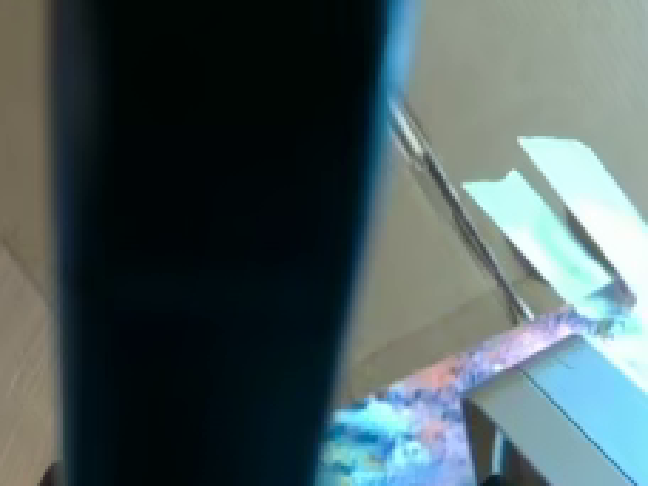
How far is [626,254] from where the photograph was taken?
105.4 centimetres

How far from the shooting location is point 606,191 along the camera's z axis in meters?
1.023

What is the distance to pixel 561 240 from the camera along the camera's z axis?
104.3cm

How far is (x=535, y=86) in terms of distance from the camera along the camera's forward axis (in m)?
0.973

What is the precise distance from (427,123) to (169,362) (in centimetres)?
94.6

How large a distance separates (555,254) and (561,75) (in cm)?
19.3

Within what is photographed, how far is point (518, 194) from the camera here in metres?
1.018

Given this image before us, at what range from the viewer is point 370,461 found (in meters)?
1.155

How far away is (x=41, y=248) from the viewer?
98.9 cm

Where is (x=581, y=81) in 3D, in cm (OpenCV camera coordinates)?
(24.4, -16.1, 97.4)

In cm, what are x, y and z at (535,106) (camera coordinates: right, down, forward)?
(20.3, -13.8, 98.1)

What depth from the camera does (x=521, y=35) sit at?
0.951m

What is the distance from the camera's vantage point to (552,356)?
157 millimetres

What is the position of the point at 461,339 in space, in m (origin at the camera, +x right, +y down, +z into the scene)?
(0.143, 0.105, 1.085)

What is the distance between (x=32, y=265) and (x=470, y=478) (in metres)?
0.575
